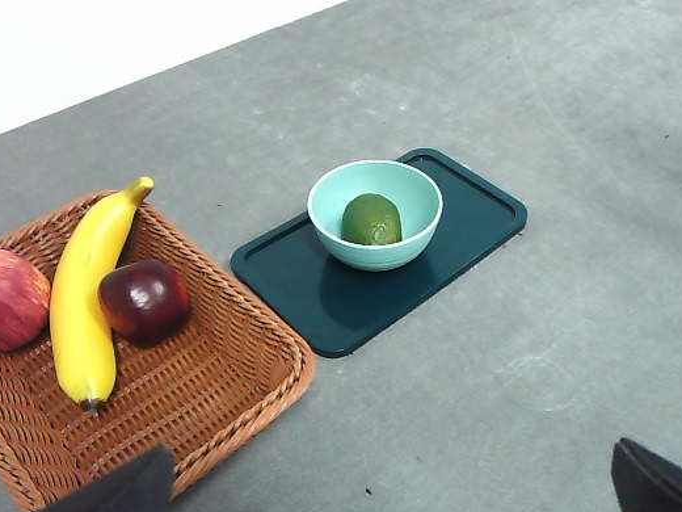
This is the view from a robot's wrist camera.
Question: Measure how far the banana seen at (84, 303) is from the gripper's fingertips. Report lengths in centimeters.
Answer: roughly 40.9 cm

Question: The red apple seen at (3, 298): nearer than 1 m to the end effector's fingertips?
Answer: yes

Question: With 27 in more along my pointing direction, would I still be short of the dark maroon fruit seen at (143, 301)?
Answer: no

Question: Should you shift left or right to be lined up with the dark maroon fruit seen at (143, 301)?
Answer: left

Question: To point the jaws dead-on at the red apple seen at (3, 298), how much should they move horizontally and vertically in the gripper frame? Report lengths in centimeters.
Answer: left 28.5 cm / down 6.9 cm

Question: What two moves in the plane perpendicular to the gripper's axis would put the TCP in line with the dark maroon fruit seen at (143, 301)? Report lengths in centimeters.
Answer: left 18.7 cm / down 7.3 cm

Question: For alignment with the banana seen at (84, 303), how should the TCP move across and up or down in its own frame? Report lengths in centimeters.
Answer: left 23.7 cm / down 8.0 cm

